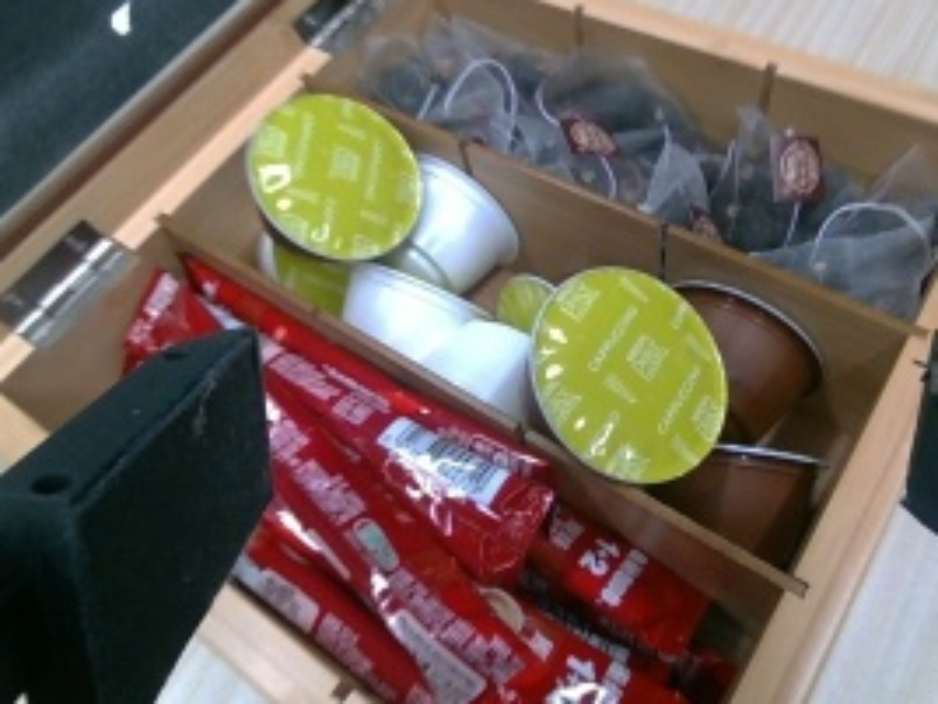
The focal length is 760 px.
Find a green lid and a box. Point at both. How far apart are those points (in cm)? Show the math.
Green lid: at (330, 159), depth: about 22.6 cm
Box: at (145, 197), depth: about 24.4 cm
Gap across the image: about 6.5 cm
Depth gap = 24.4 - 22.6 = 1.8 cm
Distance = sqrt(gap across the image^2 + depth gap^2) = sqrt(6.5^2 + 1.8^2) = 6.7 cm
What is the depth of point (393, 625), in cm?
15.6
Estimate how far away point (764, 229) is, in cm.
24.0
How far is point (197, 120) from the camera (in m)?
0.252
